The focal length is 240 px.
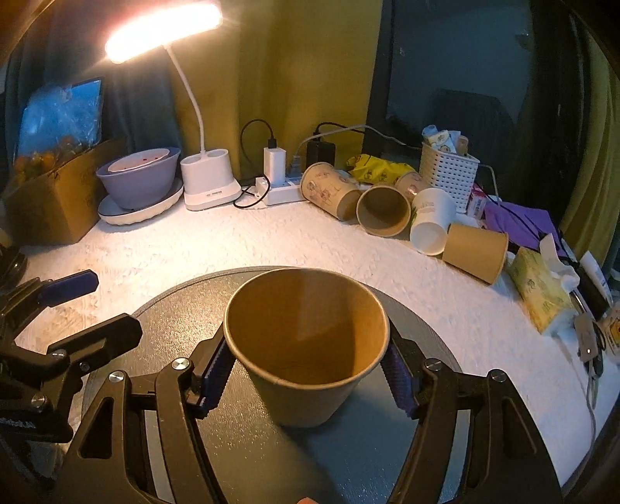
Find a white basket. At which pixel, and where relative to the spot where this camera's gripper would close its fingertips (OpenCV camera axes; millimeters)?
[450, 175], offset (260, -179, 231)

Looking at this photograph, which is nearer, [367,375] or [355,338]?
[355,338]

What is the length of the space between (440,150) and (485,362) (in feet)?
1.19

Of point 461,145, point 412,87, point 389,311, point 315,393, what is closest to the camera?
point 315,393

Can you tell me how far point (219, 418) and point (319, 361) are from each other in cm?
8.1

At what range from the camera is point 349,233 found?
1.051ft

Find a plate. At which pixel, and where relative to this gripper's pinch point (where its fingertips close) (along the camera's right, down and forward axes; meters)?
[143,214], offset (-0.253, -0.097, 0.174)

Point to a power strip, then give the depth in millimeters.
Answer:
[279,190], 371 millimeters

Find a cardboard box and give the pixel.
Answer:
(50, 198)

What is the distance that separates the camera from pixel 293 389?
0.240 ft

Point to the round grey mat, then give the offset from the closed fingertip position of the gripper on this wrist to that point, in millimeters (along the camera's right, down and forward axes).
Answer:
[186,299], offset (-117, 8, 79)

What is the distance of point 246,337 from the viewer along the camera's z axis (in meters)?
0.11

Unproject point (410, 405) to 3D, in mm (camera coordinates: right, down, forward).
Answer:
(35, 51, 62)

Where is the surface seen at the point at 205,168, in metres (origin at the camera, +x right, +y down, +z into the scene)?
(-0.173, -0.145, 0.365)

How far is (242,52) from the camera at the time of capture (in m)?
0.28

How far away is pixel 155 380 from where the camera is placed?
6.4 cm

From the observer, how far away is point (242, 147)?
398 millimetres

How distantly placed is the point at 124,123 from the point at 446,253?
2.081ft

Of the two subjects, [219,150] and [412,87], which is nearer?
[219,150]

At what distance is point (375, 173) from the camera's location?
0.40 metres

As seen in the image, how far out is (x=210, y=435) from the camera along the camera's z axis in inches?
4.44

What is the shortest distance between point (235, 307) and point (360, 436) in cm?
11.7

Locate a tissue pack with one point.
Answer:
[543,291]
